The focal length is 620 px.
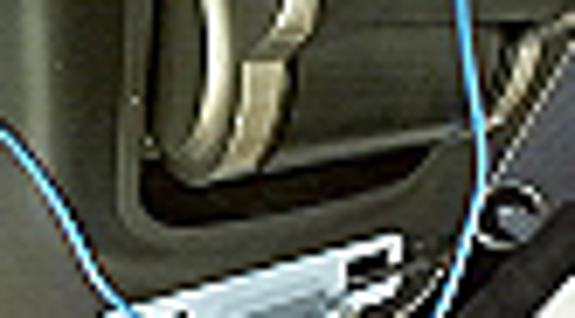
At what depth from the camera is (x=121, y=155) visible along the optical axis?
28.0 centimetres

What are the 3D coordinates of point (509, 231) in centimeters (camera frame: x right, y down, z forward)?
(39.0, 12.7, 108.2)

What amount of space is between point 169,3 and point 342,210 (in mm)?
178

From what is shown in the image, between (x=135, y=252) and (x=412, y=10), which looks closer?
(x=412, y=10)

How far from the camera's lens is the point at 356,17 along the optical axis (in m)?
0.209

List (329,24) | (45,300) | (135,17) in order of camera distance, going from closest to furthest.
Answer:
(329,24) < (135,17) < (45,300)

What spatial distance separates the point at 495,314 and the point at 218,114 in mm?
846

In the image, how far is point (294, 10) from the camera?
203mm

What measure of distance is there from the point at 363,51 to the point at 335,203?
0.139 metres

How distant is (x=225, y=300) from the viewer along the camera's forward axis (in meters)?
0.380

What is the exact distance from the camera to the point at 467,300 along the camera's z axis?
1.033 meters

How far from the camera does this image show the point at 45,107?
0.918 feet

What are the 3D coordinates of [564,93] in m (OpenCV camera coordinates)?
(0.527, -0.125, 1.148)

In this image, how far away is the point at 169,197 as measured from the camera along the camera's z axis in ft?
1.078

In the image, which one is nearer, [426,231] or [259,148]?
[259,148]

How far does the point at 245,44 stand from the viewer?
0.719 ft

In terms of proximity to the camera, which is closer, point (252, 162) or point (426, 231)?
point (252, 162)

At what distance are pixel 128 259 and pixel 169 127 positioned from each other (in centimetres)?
9.8

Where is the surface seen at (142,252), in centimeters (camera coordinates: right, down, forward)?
(-7.5, 4.8, 32.9)

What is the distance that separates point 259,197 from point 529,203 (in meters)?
0.869

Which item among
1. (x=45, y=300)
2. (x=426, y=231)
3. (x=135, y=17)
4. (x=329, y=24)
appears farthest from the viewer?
(x=426, y=231)

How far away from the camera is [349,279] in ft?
1.428

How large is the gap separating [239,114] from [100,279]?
13.2 cm
